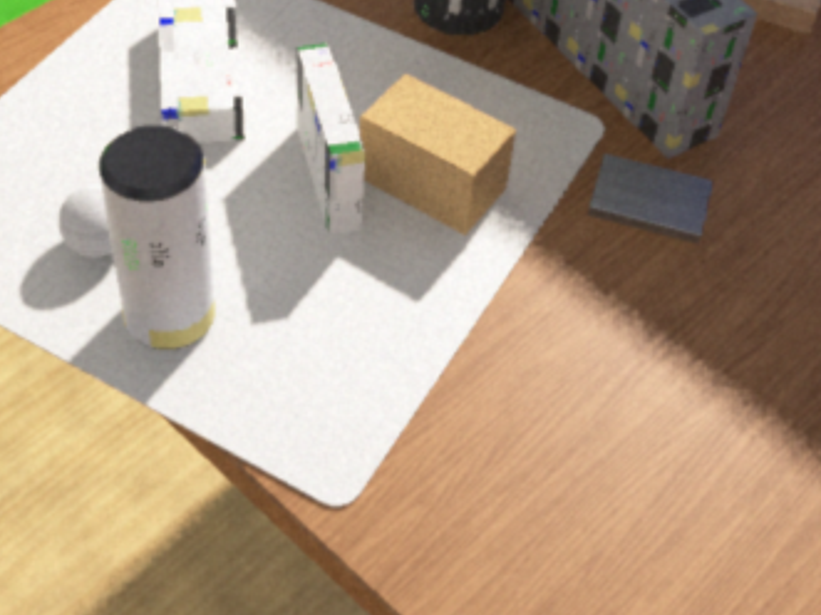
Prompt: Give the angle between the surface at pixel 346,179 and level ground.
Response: 90 degrees

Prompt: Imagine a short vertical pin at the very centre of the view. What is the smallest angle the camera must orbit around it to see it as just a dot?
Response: 37 degrees

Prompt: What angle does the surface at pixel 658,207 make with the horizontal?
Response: 0 degrees

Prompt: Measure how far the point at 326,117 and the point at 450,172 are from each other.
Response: 0.080m

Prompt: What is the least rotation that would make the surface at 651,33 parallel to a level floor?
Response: 90 degrees

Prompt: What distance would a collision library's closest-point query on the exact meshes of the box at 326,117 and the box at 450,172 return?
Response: 0.008m

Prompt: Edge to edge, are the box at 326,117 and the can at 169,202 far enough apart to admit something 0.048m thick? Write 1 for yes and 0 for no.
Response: 1

